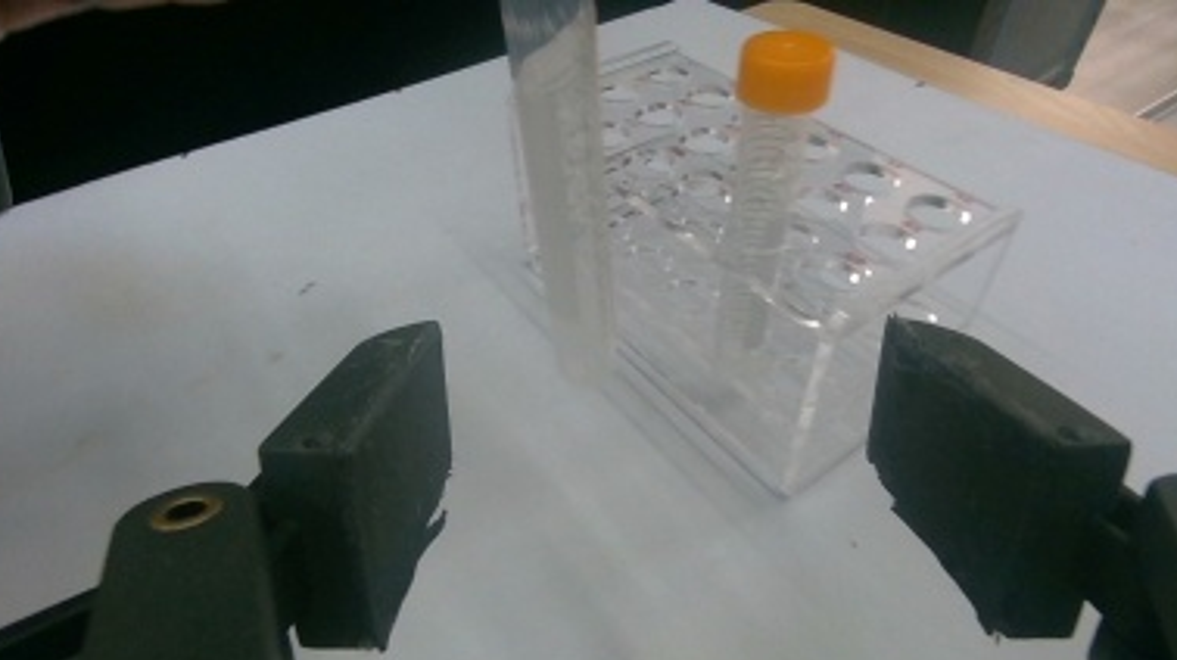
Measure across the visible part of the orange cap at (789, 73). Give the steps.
True span ≈ 2.0 cm
Endpoints: (739, 73), (832, 73)
Span in pixels = 832 - 739 = 93 px
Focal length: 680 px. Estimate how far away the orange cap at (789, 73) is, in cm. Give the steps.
Depth = focal length × true span / span in pixels = 680 × 2.0 / 93 = 14.6 cm
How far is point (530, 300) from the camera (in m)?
0.277
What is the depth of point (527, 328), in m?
0.266
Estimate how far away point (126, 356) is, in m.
0.259
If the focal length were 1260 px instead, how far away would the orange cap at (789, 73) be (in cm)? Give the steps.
Depth = focal length × true span / span in pixels = 1260 × 2.0 / 93 = 27.1 cm
